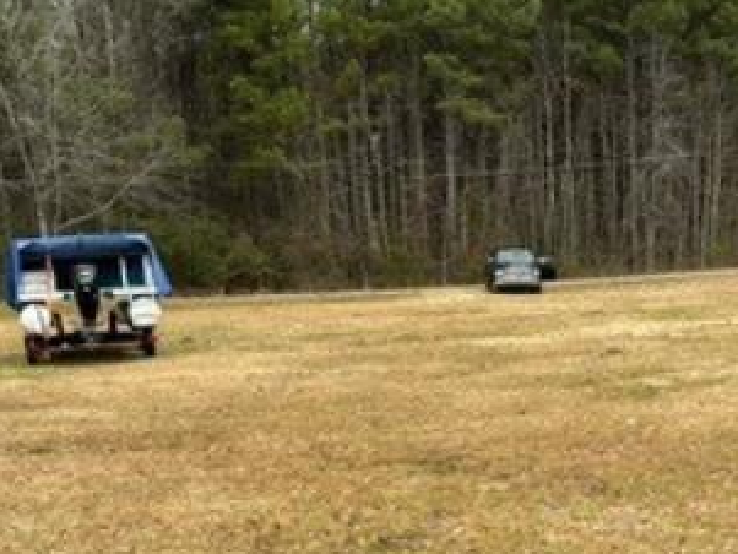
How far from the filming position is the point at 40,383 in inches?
512

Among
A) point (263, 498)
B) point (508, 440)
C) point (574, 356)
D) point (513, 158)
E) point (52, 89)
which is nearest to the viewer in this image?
point (263, 498)

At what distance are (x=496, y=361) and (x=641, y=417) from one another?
4.58 m

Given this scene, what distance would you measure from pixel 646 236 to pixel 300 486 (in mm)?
36425

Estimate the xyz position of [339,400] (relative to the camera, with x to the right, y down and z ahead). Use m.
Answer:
(-0.26, 1.19, 10.10)

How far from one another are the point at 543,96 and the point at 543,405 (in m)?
34.6

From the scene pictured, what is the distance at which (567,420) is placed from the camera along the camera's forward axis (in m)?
8.24

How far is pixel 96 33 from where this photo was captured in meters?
38.0

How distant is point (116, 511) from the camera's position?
6.25 meters

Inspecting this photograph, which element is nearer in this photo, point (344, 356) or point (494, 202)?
point (344, 356)

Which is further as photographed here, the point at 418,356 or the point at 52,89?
the point at 52,89

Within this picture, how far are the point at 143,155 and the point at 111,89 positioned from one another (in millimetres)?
2576

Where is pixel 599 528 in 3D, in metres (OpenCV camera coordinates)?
(1.17, 1.27, 5.17)

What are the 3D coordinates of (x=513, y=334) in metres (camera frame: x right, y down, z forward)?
(2.28, 0.90, 16.13)

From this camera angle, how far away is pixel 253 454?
25.3ft

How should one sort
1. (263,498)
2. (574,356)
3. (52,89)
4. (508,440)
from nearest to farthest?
(263,498) < (508,440) < (574,356) < (52,89)

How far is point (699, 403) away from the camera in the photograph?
8.59 m

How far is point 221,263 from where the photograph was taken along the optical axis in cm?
3814

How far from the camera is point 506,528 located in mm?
5298

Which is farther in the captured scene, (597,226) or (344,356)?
(597,226)

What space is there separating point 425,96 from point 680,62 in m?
10.7

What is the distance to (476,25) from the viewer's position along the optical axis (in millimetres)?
37801

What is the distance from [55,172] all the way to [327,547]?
32.1 m
